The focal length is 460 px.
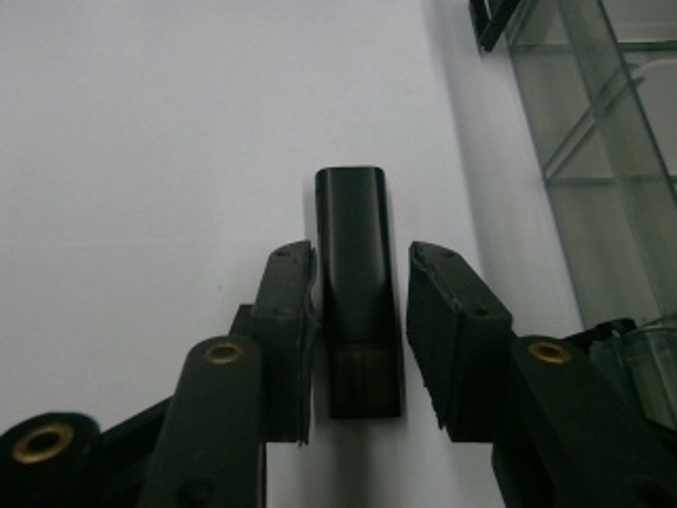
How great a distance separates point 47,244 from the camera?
0.389 feet

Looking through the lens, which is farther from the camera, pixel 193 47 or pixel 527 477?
pixel 193 47

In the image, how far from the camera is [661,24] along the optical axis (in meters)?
0.141

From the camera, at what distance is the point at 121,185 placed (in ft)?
0.413

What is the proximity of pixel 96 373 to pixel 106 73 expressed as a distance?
9.3 cm

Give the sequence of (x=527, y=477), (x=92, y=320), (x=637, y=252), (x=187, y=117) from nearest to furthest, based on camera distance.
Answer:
(x=527, y=477) < (x=637, y=252) < (x=92, y=320) < (x=187, y=117)

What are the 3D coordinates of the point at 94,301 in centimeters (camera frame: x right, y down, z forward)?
(-6.1, 1.2, 11.3)

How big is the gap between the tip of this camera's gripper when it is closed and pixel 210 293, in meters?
0.037

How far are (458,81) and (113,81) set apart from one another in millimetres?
107

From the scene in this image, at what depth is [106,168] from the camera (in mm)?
128

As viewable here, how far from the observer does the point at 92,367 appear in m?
0.107

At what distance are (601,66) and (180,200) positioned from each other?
104 millimetres

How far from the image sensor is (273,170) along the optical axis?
12.9 cm

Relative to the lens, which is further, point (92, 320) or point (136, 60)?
point (136, 60)

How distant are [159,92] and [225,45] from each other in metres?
0.027

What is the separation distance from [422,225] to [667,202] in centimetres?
5.5

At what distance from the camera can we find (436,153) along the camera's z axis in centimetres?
13.3

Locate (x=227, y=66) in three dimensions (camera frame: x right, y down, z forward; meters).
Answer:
(-0.035, -0.059, 0.143)

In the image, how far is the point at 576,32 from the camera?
104mm

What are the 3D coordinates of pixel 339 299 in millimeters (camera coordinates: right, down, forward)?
(0, 9, 94)

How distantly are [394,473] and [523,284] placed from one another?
0.184 ft

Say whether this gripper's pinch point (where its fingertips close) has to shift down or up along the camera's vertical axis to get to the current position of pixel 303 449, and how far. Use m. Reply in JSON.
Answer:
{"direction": "down", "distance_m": 0.037}

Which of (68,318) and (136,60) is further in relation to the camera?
(136,60)

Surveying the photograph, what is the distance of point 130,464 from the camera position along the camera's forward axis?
0.201 ft

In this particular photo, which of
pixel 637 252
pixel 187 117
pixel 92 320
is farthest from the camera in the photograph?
pixel 187 117

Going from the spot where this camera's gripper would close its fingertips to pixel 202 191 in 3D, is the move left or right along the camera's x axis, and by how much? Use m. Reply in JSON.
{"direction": "left", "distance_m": 0.043}

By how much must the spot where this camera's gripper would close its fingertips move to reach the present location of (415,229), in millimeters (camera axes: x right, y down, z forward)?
(16, -13, 11)
